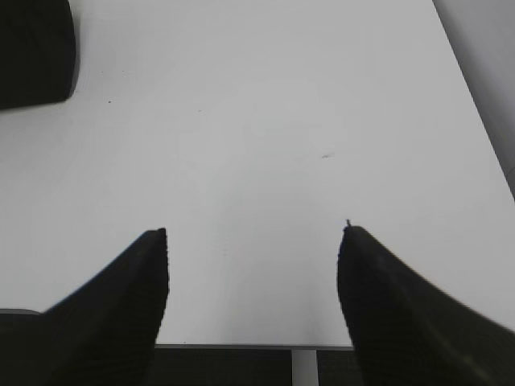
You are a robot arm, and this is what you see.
### For the fingers to point straight at the bag @ (32, 48), how much horizontal and vertical travel is needed, in cm?
20cm to the left and 3cm up to line up with the bag @ (32, 48).

### How far forward along the tool axis does the bag @ (32, 48) sit relative to the gripper's fingertips, in cm?
30cm.

